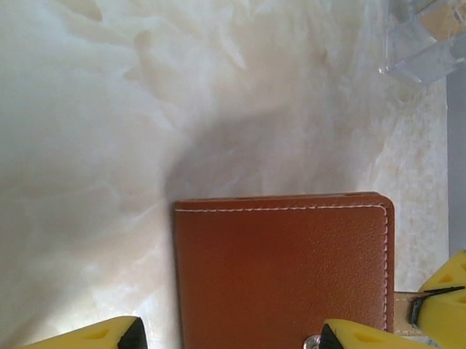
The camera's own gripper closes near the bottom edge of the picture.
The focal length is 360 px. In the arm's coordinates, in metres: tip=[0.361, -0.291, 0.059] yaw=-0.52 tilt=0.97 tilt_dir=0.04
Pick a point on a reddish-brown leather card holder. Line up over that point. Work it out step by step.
Reddish-brown leather card holder: pixel (270, 265)
Where the gripper would land: (133, 305)
Gap right in the picture ≈ 0.030 m
Gap up in the picture ≈ 0.014 m
Picture right, in the arm's axes = (cos(yaw), sin(yaw)) = (cos(-0.52), sin(-0.52)) = (0.868, -0.497)
Picture up, in the arm's axes = (-sin(yaw), cos(yaw)) = (0.497, 0.868)
Move = gap right * picture right + gap up * picture up = 0.030 * (0.868, -0.497) + 0.014 * (0.497, 0.868) = (0.033, -0.003) m
Target = tip + move = (0.361, -0.291) + (0.033, -0.003) = (0.394, -0.294) m
Length of the move = sqrt(0.033^2 + (-0.003)^2) = 0.033 m
Lined up before the move (within 0.02 m)? 0.033 >= 0.02, so no
